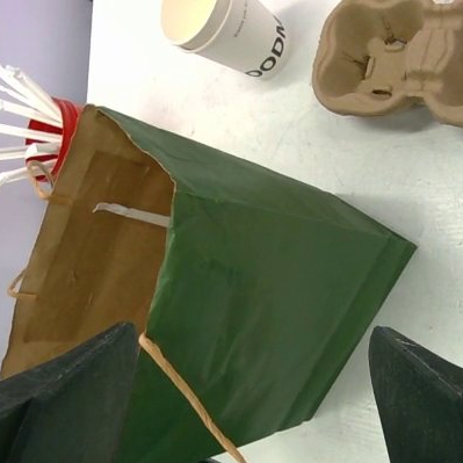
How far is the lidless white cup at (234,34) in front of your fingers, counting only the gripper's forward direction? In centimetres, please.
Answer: 38.1
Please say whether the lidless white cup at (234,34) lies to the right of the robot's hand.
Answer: No
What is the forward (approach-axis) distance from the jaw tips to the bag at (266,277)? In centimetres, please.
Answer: 9.2
